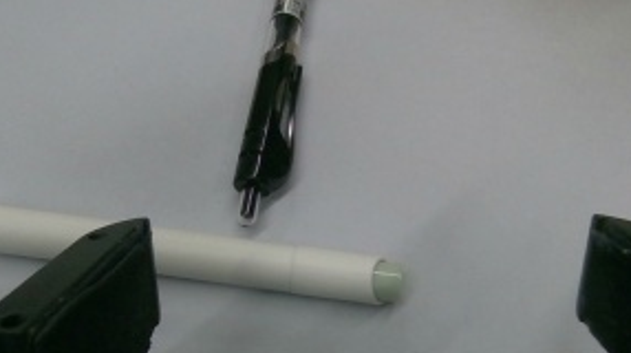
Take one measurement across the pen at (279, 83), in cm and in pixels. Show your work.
True size ≈ 1.4 cm
Edge pixels: (256, 79), (299, 88)
Apparent size = √((299 - 256)² + (88 - 79)²) = 44 px
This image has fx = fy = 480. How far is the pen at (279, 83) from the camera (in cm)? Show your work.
Depth = focal length × true size / apparent size = 480 × 1.4 / 44 = 15.3 cm
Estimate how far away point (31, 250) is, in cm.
13.0
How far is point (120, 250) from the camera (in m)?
0.078
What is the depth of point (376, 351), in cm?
12.5
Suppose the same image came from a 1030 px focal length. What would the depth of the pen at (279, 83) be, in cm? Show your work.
Depth = focal length × true size / apparent size = 1030 × 1.4 / 44 = 32.8 cm
